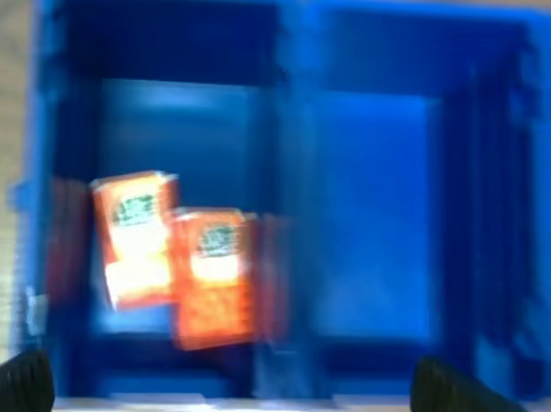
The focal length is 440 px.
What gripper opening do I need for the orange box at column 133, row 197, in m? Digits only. 0.032
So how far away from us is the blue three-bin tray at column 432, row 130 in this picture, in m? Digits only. 0.239
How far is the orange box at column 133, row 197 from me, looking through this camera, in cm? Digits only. 20.6
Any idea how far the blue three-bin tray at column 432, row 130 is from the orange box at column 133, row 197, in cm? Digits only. 16.4
